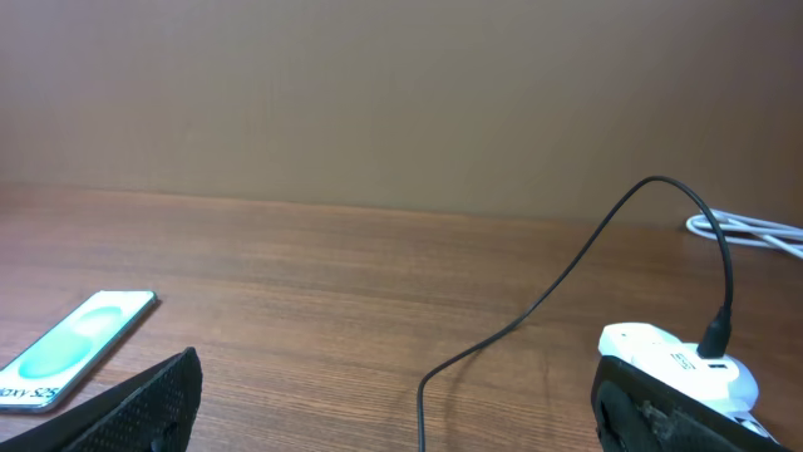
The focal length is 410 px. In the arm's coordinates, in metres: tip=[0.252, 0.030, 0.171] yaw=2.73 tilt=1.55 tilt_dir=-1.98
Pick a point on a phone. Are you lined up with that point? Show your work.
Phone: at (40, 377)
Going straight down, the gripper lands: below the picture
Gap right in the picture ~ -0.283 m
Gap up in the picture ~ 0.163 m
Picture right, in the arm's axes = (cos(yaw), sin(yaw)) = (cos(2.73), sin(2.73)) = (-0.916, 0.400)
Picture up, in the arm's axes = (-sin(yaw), cos(yaw)) = (-0.400, -0.916)
Move = gap right * picture right + gap up * picture up = -0.283 * (-0.916, 0.400) + 0.163 * (-0.400, -0.916) = (0.194, -0.263) m
New position = tip + move = (0.252, 0.030) + (0.194, -0.263) = (0.446, -0.233) m
Length of the move = sqrt(0.194**2 + (-0.263)**2) = 0.327 m
Lined up (within 0.02 m)? 0.327 >= 0.02, so no
